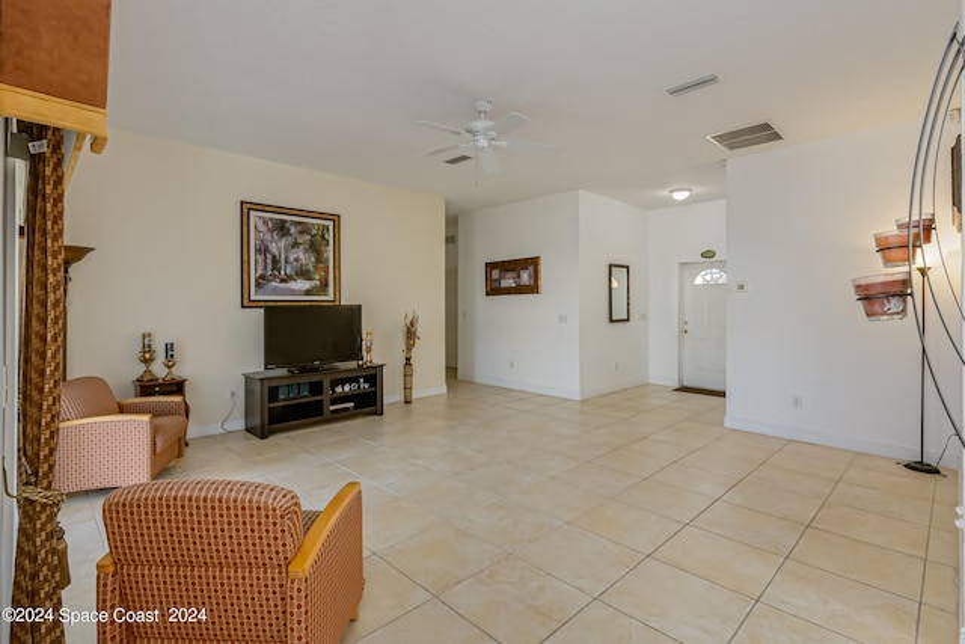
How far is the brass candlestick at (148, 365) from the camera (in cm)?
430.1
